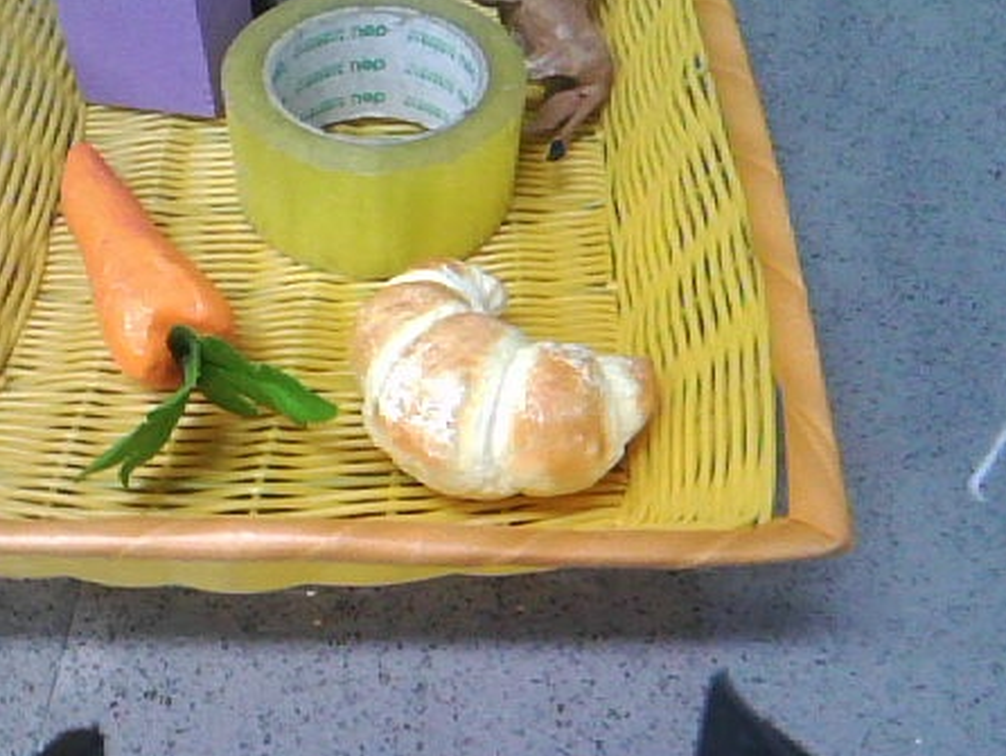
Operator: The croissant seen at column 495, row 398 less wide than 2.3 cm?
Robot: no
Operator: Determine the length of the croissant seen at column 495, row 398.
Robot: Somewhere around 8.9 cm.
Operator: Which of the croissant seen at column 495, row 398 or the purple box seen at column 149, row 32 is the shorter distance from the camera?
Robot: That would be the croissant.
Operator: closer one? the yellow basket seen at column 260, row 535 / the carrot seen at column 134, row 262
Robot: The yellow basket is nearer the lens.
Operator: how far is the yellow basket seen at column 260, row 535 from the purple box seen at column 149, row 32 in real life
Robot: Estimated: 26.0 cm.
